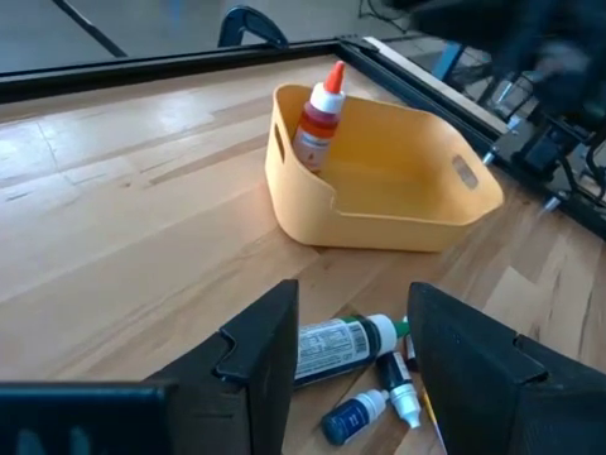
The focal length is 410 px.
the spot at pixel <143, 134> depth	0.397m
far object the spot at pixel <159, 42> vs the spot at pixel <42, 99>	the spot at pixel <159, 42>
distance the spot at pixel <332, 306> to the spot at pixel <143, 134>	0.243m
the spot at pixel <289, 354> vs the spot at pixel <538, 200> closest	the spot at pixel <289, 354>
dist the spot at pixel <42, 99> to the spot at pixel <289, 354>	0.411m
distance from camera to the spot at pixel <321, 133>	0.361m
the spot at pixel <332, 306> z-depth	0.319m
